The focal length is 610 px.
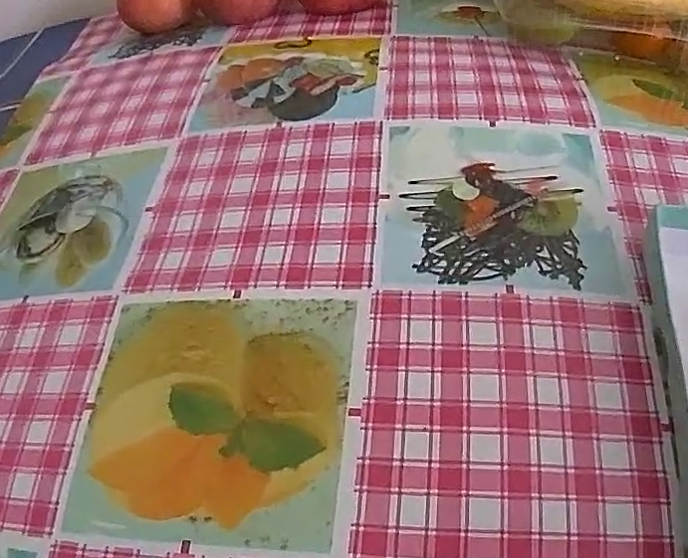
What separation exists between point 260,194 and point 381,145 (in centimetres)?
7.2

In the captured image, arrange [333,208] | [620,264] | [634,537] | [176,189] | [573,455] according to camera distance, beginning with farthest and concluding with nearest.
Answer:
[176,189]
[333,208]
[620,264]
[573,455]
[634,537]

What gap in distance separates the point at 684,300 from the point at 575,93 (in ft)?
0.536

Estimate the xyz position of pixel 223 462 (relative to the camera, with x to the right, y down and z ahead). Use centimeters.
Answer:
(-4.7, 7.0, 22.7)

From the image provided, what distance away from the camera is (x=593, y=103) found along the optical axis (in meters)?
0.348

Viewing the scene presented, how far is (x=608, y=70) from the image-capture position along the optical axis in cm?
38.2

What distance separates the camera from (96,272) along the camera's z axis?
30.5 cm

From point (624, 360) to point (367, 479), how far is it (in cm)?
12.1

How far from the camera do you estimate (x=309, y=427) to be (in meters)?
0.233

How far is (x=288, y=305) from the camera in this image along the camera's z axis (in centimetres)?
27.4

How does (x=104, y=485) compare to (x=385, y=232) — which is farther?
(x=385, y=232)

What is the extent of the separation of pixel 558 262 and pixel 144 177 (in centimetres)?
23.4

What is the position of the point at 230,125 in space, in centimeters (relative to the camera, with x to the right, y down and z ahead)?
(-6.8, -9.7, 36.7)

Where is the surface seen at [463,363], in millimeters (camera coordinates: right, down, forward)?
(49, 33, 245)

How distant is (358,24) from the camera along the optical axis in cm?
45.3

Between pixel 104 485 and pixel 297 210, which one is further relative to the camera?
pixel 297 210

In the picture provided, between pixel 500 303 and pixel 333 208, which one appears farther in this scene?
pixel 333 208

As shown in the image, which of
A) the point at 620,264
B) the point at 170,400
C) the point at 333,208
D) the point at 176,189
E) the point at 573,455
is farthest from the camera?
the point at 176,189

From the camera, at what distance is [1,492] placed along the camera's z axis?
228 mm

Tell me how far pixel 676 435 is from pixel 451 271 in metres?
0.122

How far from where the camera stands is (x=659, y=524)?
19.2 cm

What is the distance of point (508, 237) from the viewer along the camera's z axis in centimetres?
28.9

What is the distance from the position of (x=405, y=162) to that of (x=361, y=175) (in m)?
0.025
